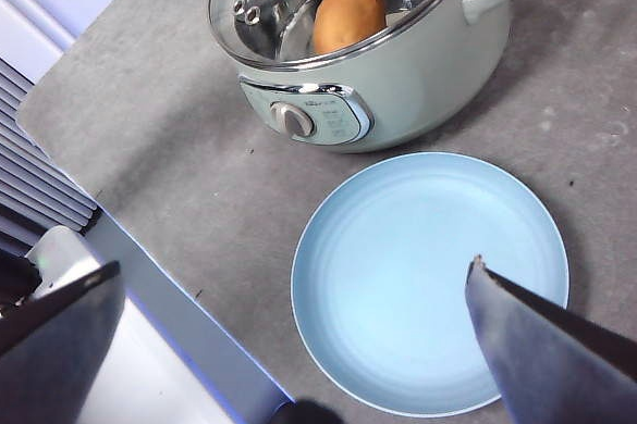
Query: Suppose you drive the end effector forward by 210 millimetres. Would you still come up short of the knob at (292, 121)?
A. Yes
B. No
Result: A
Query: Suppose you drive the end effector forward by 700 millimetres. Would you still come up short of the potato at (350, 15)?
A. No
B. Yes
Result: A
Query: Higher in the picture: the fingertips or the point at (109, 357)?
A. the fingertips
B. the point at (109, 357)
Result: A
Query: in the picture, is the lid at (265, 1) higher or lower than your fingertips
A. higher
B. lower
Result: A
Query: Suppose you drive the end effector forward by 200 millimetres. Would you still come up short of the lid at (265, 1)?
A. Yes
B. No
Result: A
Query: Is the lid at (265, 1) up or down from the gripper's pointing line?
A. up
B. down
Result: A
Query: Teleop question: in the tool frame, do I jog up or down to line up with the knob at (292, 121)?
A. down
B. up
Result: A
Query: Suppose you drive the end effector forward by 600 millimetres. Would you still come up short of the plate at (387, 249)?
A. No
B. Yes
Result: A
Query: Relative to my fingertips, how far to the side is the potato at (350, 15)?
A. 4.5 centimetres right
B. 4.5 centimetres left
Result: A
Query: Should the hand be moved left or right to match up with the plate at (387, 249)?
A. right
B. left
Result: A
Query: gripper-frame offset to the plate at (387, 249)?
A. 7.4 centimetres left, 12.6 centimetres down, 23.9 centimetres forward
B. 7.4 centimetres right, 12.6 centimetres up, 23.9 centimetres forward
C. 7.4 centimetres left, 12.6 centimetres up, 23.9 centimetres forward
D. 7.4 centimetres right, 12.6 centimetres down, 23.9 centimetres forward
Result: D
